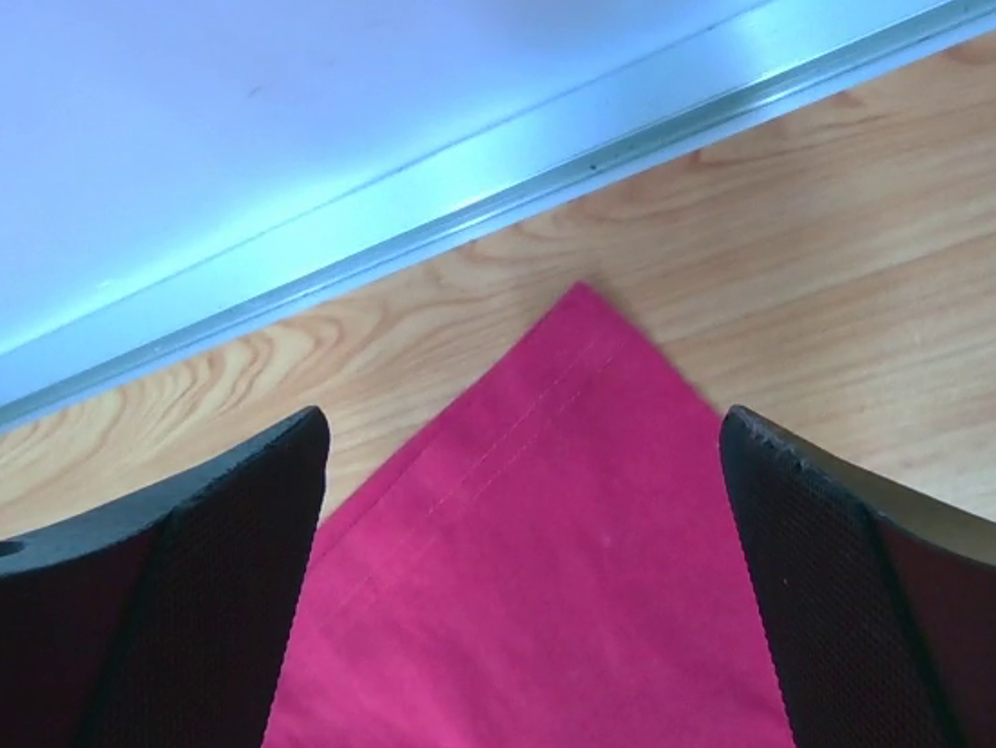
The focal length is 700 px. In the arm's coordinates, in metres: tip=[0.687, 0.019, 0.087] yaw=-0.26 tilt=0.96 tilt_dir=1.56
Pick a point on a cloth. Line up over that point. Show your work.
Cloth: pixel (527, 602)
Where the gripper would land: (593, 417)
Error right in the image ≈ -0.021 m
Error up in the image ≈ -0.055 m
Image right, in the arm's axes = (cos(yaw), sin(yaw)) = (cos(-0.26), sin(-0.26)) = (0.966, -0.257)
Image up, in the arm's axes = (-sin(yaw), cos(yaw)) = (0.257, 0.966)
Move = error right × image right + error up × image up = -0.021 × (0.966, -0.257) + (-0.055) × (0.257, 0.966) = (-0.034, -0.048) m
New position = tip + move = (0.687, 0.019) + (-0.034, -0.048) = (0.653, -0.029) m
Distance to move = √((-0.034)² + (-0.048)²) = 0.059 m
Already lined up (within 0.02 m)? 0.059 ≥ 0.02, so no
